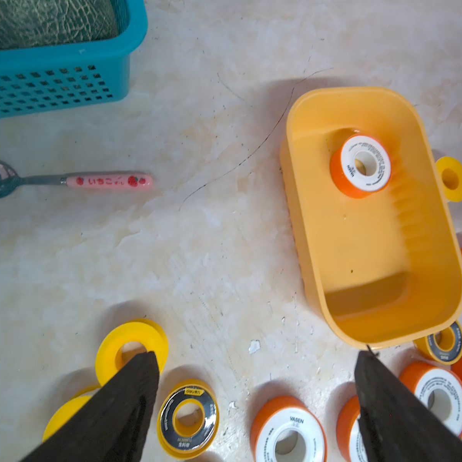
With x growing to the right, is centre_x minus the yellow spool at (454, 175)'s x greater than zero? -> no
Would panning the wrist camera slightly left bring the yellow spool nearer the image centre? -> no
